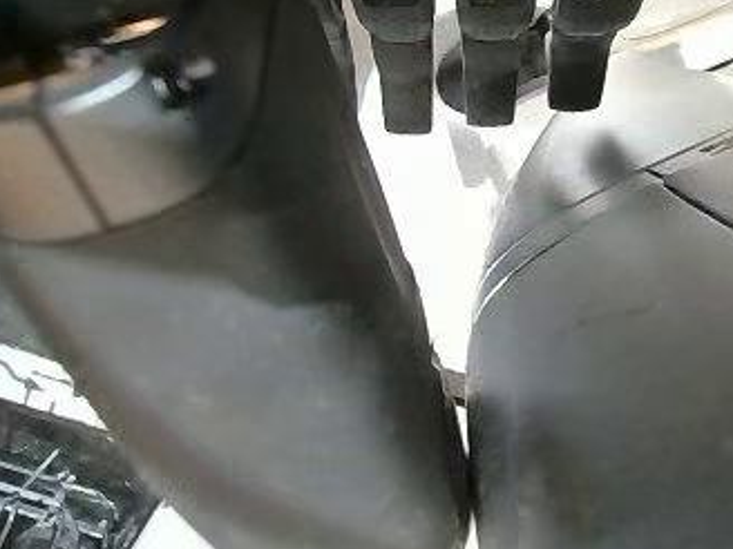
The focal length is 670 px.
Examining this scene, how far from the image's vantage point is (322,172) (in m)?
0.059

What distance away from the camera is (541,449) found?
77 mm

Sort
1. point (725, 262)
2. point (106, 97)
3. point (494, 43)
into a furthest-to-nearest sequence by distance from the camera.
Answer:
point (494, 43) > point (725, 262) > point (106, 97)

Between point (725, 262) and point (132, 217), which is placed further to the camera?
point (725, 262)

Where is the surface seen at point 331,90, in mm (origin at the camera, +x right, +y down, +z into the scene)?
(-3, -17, 61)

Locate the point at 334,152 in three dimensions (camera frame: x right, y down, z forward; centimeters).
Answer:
(-0.3, -1.1, 6.1)

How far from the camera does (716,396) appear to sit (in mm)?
64

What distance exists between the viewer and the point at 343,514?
3.15 inches

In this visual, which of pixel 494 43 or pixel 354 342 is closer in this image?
pixel 354 342

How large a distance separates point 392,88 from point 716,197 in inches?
3.26

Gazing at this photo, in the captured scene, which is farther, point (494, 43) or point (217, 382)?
point (494, 43)

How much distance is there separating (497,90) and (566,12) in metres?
0.038

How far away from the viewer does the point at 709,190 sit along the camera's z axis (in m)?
0.095

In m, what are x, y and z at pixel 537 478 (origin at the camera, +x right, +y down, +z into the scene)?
(0.020, 0.023, 0.076)

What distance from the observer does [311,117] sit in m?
0.058

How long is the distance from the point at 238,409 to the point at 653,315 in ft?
0.157

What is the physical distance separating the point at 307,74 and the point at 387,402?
3.5 centimetres

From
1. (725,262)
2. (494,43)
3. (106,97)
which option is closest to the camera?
(106,97)

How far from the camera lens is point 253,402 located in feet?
0.223

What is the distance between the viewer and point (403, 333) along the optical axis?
72mm

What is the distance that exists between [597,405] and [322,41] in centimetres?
4.8

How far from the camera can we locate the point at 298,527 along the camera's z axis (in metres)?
0.081

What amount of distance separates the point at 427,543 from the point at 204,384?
0.039m
